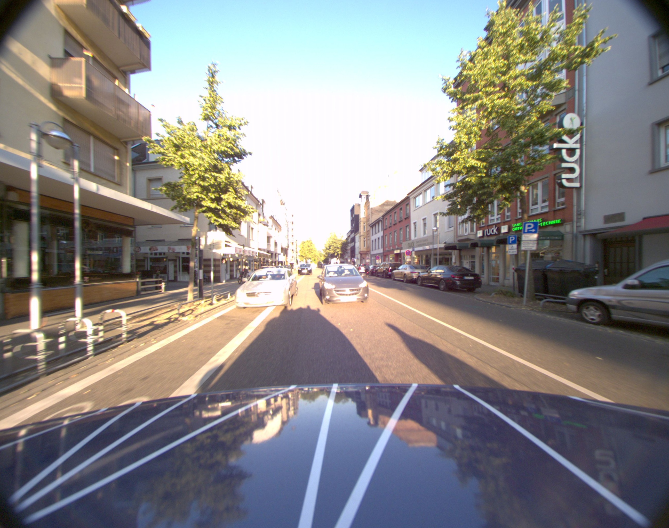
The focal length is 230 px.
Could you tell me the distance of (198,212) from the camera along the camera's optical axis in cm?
933

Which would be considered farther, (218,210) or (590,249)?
(590,249)

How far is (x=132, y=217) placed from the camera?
33.1 feet

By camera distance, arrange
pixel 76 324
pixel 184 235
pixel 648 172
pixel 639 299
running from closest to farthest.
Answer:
pixel 639 299
pixel 76 324
pixel 648 172
pixel 184 235

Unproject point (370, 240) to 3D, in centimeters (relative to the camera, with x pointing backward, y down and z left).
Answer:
(-5167, -580, -755)

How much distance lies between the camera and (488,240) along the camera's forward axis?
1551 cm

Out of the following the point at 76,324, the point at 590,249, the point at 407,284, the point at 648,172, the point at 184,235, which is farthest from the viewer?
the point at 184,235

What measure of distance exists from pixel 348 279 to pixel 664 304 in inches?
287

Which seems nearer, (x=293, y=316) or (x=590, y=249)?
(x=293, y=316)

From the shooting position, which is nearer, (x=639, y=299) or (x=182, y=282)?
(x=639, y=299)

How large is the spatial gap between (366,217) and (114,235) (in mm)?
48432

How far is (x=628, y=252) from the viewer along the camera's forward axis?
29.1 ft

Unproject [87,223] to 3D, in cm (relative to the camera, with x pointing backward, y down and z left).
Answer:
(-888, -162, 940)

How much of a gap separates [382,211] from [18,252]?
158 ft

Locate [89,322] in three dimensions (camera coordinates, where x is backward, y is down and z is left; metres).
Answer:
(-6.74, 1.61, 7.07)

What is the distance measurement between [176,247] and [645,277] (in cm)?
2385

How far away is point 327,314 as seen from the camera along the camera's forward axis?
24.6 ft

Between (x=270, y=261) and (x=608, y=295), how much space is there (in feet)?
139

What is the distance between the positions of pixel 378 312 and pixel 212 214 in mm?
7162

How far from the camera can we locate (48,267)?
1121cm

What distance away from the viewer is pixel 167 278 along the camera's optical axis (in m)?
20.9

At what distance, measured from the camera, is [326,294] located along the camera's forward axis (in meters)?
7.92

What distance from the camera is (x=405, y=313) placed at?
738cm
